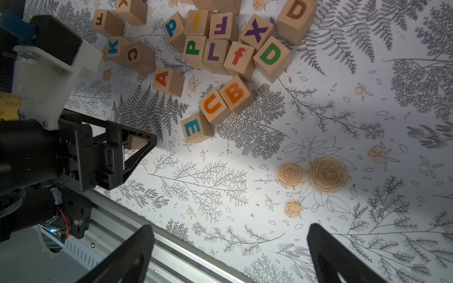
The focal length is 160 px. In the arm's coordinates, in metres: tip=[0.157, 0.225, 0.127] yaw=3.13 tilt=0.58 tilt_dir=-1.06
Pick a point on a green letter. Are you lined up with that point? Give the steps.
Green letter: at (271, 61)
Going straight down, the gripper lands at: (258, 187)
Error right in the picture ≈ 0.019 m
Error up in the picture ≈ 0.138 m
Picture right, in the arm's axes = (cos(yaw), sin(yaw)) = (cos(3.13), sin(3.13)) = (-1.000, 0.012)
Picture up, in the arm's axes = (-sin(yaw), cos(yaw)) = (-0.012, -1.000)
Move = error right · picture right + error up · picture up = 0.019 · (-1.000, 0.012) + 0.138 · (-0.012, -1.000) = (-0.021, -0.138) m
New position = tip + move = (0.157, 0.225) + (-0.021, -0.138) = (0.136, 0.087) m
Length of the move = √((-0.021)² + (-0.138)²) = 0.140 m
Lined up (within 0.02 m)? 0.140 ≥ 0.02, so no
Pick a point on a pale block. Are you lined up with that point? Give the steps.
Pale block: at (236, 95)
Going straight down, the gripper lands at: (258, 187)
Error right in the picture ≈ -0.021 m
Error up in the picture ≈ 0.106 m
Picture right, in the arm's axes = (cos(yaw), sin(yaw)) = (cos(3.13), sin(3.13)) = (-1.000, 0.012)
Picture up, in the arm's axes = (-sin(yaw), cos(yaw)) = (-0.012, -1.000)
Move = error right · picture right + error up · picture up = -0.021 · (-1.000, 0.012) + 0.106 · (-0.012, -1.000) = (0.020, -0.106) m
New position = tip + move = (0.157, 0.225) + (0.020, -0.106) = (0.177, 0.119) m
Length of the move = √(0.020² + (-0.106)²) = 0.108 m
Lined up (within 0.02 m)? 0.108 ≥ 0.02, so no
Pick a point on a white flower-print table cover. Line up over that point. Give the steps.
White flower-print table cover: at (335, 154)
Going straight down, the gripper lands at: (258, 187)
Error right in the picture ≈ 0.088 m
Error up in the picture ≈ 0.041 m
Picture right, in the arm's axes = (cos(yaw), sin(yaw)) = (cos(3.13), sin(3.13)) = (-1.000, 0.012)
Picture up, in the arm's axes = (-sin(yaw), cos(yaw)) = (-0.012, -1.000)
Move = error right · picture right + error up · picture up = 0.088 · (-1.000, 0.012) + 0.041 · (-0.012, -1.000) = (-0.088, -0.040) m
New position = tip + move = (0.157, 0.225) + (-0.088, -0.040) = (0.069, 0.185) m
Length of the move = √((-0.088)² + (-0.040)²) = 0.097 m
Lined up before moving (within 0.02 m)? 0.097 ≥ 0.02, so no
